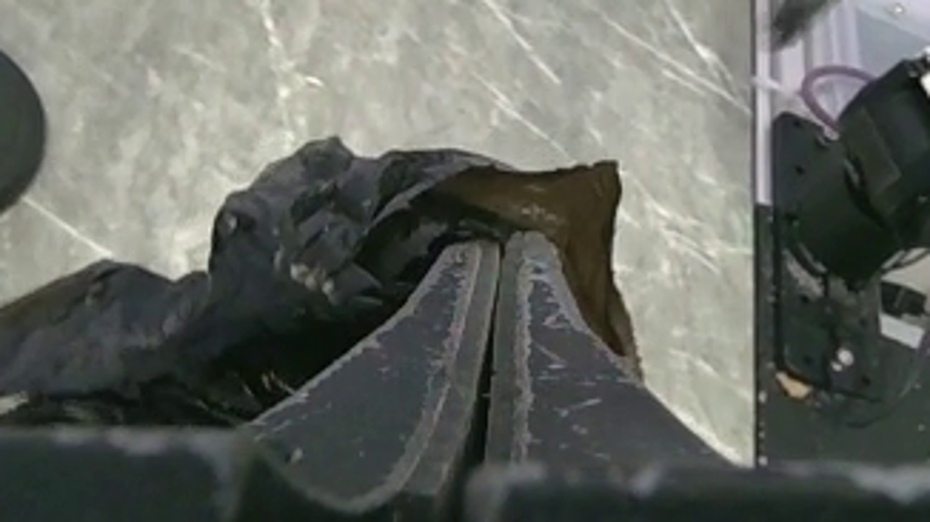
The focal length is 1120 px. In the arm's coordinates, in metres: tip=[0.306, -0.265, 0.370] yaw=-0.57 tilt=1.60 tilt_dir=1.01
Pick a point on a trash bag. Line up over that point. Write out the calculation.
Trash bag: at (323, 243)
Spot straight below the gripper: (508, 253)
Gap right in the picture ≈ -0.025 m
Gap up in the picture ≈ -0.006 m
Picture right, in the arm's axes = (cos(yaw), sin(yaw)) = (cos(-0.57), sin(-0.57)) = (0.842, -0.540)
Picture up, in the arm's axes = (-sin(yaw), cos(yaw)) = (0.540, 0.842)
Move = gap right × picture right + gap up × picture up = -0.025 × (0.842, -0.540) + (-0.006) × (0.540, 0.842) = (-0.024, 0.008) m
Target = tip + move = (0.306, -0.265) + (-0.024, 0.008) = (0.282, -0.257) m
Distance to move = √((-0.024)² + 0.008²) = 0.025 m
Lined up before moving (within 0.02 m)? 0.025 ≥ 0.02, so no
